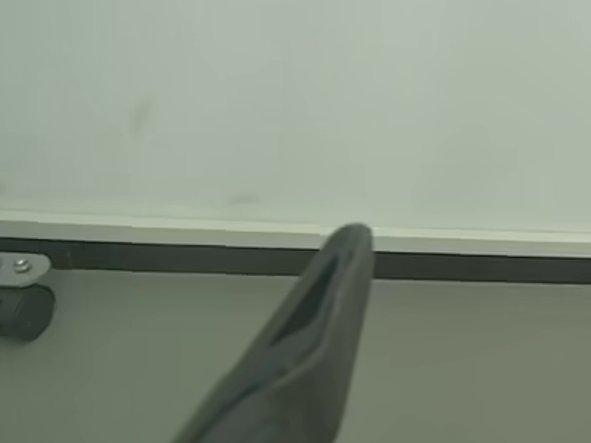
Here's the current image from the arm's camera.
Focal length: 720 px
In this image, the depth of pixel [206, 333] is roughly 77 cm.
In this image, the depth of pixel [160, 364] is roughly 74 cm.
In this image, the depth of pixel [497, 336] is roughly 73 cm.
In this image, the depth of pixel [398, 264] is roughly 79 cm.
In this image, the depth of pixel [547, 217] is roughly 73 cm.
